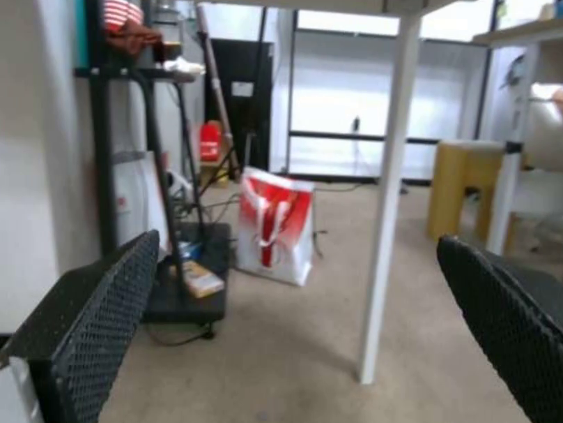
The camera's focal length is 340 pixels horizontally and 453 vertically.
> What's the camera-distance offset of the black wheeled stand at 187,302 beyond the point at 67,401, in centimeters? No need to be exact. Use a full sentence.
Taking the point at 67,401 as the reference, the black wheeled stand at 187,302 is farther away by 95 cm.
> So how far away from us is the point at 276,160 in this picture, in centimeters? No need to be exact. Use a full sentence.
From where the picture was taken, the point at 276,160 is about 303 cm away.
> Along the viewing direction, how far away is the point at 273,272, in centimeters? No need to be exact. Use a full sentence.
From the lens, the point at 273,272 is about 137 cm away.
